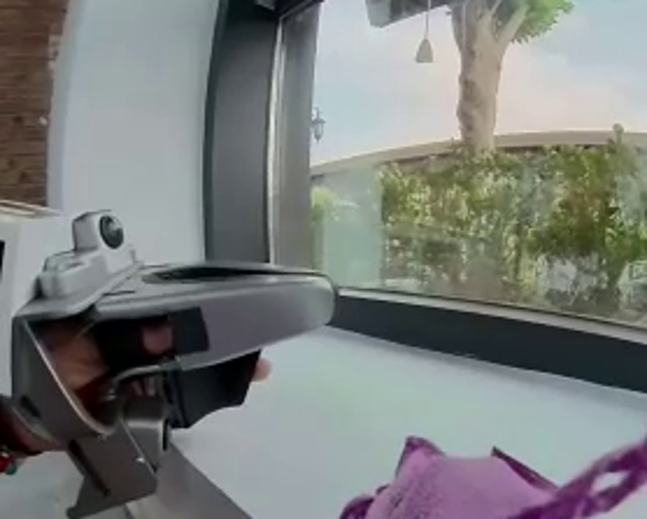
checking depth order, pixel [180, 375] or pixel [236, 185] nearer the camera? pixel [180, 375]
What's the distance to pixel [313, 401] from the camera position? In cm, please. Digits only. 27.7
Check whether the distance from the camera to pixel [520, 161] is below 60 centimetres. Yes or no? Yes.
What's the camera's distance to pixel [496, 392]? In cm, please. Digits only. 25.8
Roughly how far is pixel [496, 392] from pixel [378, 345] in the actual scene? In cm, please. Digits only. 17.5
